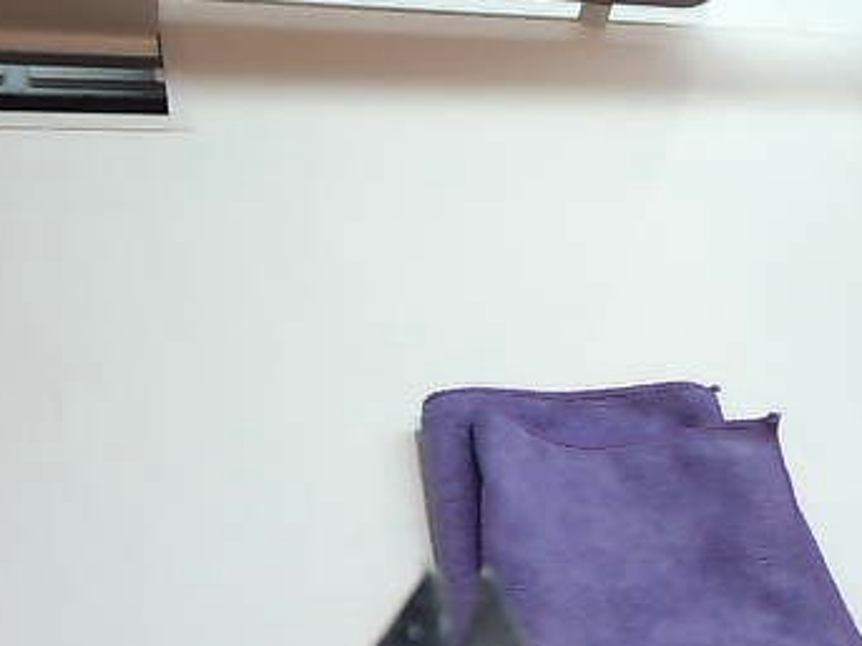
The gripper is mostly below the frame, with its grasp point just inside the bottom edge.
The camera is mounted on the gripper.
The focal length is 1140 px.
[INFO] sideways move to the cloth at <652, 561>: 4.1 cm to the right.
[INFO] the cloth at <652, 561> approach depth from the jaw tips: 25.9 cm.
